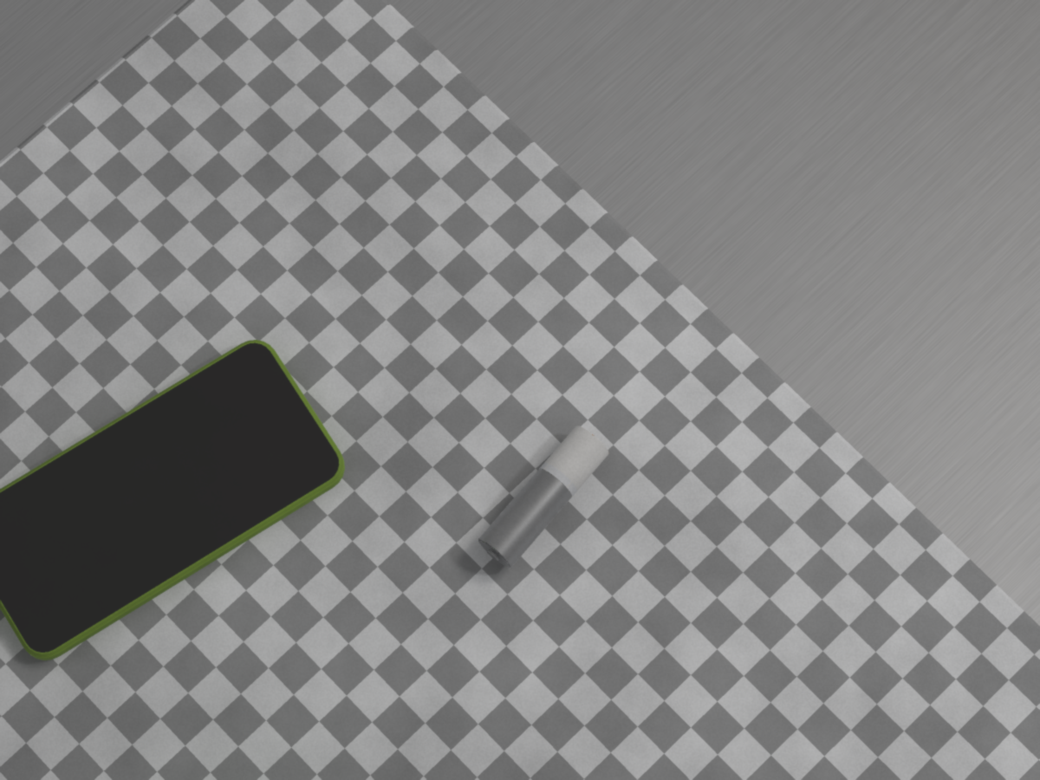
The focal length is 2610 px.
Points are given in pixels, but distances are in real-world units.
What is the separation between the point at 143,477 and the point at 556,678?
19.5 cm

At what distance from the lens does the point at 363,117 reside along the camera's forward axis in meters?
1.16

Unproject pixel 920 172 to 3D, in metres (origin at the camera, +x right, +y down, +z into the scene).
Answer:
(0.310, -0.168, 2.021)

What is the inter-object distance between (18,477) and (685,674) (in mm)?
295

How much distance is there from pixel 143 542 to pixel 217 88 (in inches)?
8.36

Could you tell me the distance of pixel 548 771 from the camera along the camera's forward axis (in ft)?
3.54

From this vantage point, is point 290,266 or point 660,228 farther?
point 660,228

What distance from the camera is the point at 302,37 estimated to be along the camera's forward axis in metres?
1.18

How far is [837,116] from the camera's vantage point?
6.679ft

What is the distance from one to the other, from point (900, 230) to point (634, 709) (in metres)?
0.99

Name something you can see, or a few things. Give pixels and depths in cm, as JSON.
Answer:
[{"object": "battery", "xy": [543, 497], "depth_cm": 109.3}]

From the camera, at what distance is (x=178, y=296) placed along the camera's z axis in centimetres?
114.0

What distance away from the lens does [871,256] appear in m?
2.00

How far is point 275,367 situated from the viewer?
3.679 ft

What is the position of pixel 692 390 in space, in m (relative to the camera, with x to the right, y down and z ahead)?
(0.074, 0.000, 1.125)

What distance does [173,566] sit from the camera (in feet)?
3.60
